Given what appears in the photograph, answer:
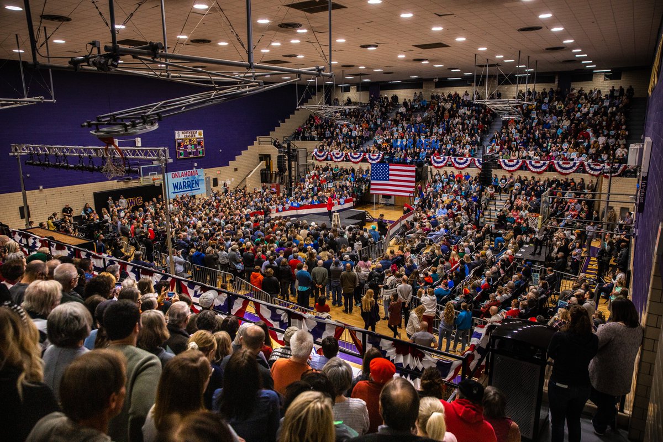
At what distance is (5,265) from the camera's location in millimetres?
4629

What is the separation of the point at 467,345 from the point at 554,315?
169cm

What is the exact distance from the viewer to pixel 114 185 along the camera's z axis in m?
21.9

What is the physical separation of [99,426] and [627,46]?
66.6ft

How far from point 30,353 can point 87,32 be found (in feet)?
46.1

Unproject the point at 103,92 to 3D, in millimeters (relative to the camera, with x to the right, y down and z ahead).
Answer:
(-11388, -6419, 21312)

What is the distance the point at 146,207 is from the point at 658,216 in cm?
1991

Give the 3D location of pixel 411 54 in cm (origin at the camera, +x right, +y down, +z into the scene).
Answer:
(341, -707, 1809)

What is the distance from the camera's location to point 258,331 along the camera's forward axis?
11.1 feet

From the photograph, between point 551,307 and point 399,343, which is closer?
point 399,343

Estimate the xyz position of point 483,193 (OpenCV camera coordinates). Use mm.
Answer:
(7278, -1339, 20469)

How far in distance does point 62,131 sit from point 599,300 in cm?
2237

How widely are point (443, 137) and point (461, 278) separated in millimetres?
16453

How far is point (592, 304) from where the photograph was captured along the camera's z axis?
685cm

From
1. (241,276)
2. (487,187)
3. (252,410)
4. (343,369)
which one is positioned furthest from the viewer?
(487,187)

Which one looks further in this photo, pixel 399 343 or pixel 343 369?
pixel 399 343

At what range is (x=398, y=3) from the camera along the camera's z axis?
10164 millimetres

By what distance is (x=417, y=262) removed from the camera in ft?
41.3

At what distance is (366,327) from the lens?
9172 millimetres

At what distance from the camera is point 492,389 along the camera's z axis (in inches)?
124

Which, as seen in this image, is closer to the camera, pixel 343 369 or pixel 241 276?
pixel 343 369

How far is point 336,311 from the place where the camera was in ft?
35.2

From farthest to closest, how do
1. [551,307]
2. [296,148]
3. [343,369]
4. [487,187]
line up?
[296,148] > [487,187] > [551,307] > [343,369]
